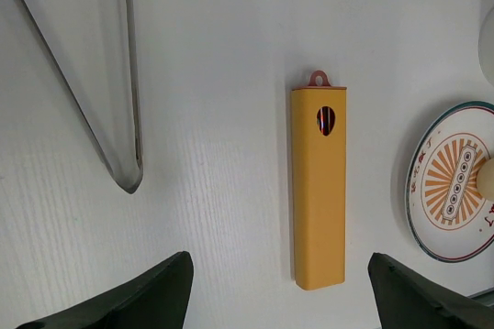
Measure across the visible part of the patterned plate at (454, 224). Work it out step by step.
Physical size ~ 19.8 cm
Edges: (451, 261), (474, 102)
Apparent size = sqrt((474 - 451)**2 + (261 - 102)**2) = 161 px
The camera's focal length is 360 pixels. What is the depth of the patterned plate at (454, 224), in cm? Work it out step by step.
Distance from the camera = focal length * physical size / apparent size = 360 * 19.8 / 161 = 44.3 cm
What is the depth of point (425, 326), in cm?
9.4
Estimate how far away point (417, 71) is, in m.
0.397
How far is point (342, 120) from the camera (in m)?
0.341
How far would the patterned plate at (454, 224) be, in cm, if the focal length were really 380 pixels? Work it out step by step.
Distance from the camera = focal length * physical size / apparent size = 380 * 19.8 / 161 = 46.7 cm
